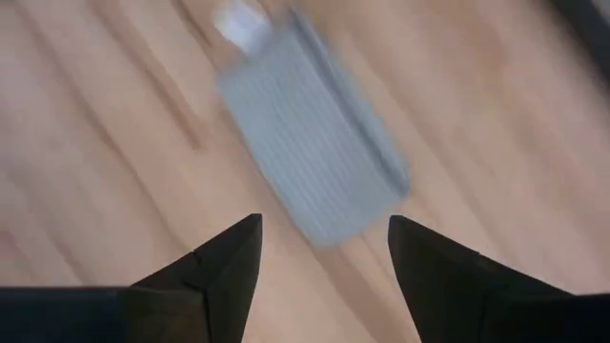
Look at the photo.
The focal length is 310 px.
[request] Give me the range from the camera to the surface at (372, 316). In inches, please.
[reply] Its depth is about 12 inches.
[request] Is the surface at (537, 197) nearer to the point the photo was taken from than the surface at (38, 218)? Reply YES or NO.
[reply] YES.
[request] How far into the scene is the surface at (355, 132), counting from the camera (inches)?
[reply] It's 12 inches away.
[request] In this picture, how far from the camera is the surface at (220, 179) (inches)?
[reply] Roughly 13 inches.
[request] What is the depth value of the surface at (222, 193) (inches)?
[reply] Close to 13 inches.
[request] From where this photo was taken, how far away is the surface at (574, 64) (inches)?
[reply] Its depth is about 10 inches.
